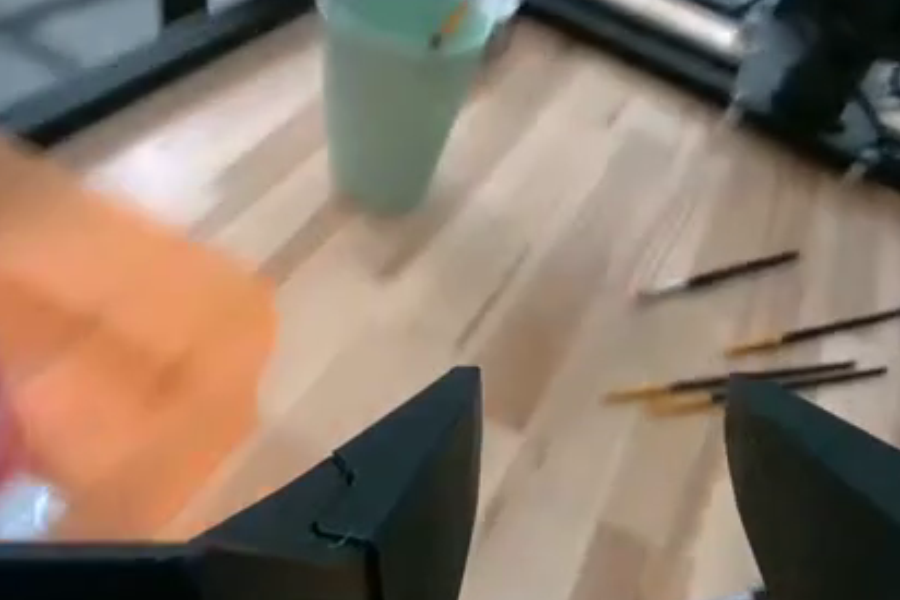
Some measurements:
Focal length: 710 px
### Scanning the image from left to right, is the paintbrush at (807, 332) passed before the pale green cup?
no

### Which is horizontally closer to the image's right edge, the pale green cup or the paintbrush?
the paintbrush

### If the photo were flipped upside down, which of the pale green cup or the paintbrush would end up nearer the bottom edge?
the pale green cup

